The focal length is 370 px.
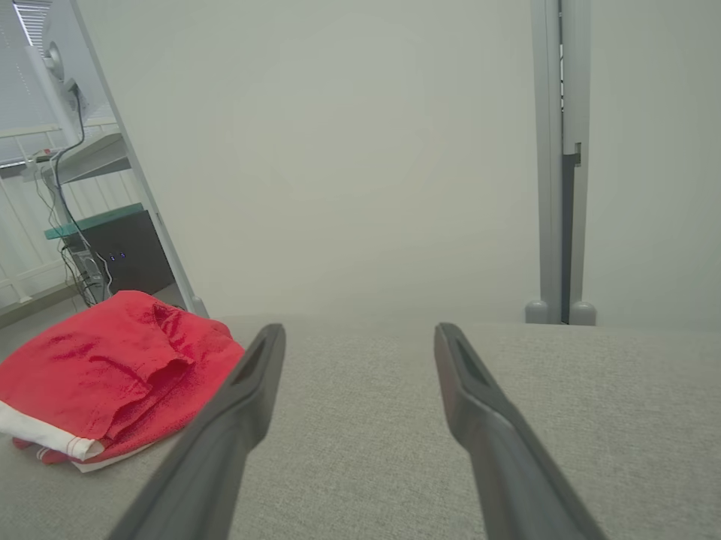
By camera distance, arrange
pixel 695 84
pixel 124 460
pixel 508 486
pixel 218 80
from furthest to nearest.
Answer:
1. pixel 218 80
2. pixel 695 84
3. pixel 124 460
4. pixel 508 486

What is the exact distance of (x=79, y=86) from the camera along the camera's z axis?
4.231ft

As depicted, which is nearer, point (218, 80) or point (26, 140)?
point (218, 80)

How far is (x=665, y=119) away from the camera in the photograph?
0.501 m

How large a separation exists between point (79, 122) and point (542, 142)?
155.6 centimetres

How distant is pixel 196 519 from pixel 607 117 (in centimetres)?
65.5

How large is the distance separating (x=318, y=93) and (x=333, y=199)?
194 millimetres

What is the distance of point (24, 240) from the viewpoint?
2.170m

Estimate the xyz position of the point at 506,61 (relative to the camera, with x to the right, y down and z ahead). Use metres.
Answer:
(0.212, -0.304, 0.560)

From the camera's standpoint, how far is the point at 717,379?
251 mm

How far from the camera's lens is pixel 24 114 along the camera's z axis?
2.164 metres

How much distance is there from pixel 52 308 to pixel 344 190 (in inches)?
95.66

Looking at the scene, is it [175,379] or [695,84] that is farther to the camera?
[695,84]

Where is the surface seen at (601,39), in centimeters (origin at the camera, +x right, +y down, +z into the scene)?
(31.7, -30.4, 50.4)

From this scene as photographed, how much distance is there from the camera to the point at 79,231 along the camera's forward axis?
1.589 metres

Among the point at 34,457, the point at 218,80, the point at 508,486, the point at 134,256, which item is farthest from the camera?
the point at 134,256

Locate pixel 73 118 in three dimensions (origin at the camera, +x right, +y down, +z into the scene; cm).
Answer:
(-104.3, -55.1, 134.1)

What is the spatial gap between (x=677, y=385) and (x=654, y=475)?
95 millimetres

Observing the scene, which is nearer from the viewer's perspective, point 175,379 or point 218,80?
point 175,379

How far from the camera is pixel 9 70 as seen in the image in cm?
210.8

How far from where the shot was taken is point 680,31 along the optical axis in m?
0.464

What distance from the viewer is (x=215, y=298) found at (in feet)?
3.562

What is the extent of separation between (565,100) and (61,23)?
150.9 cm
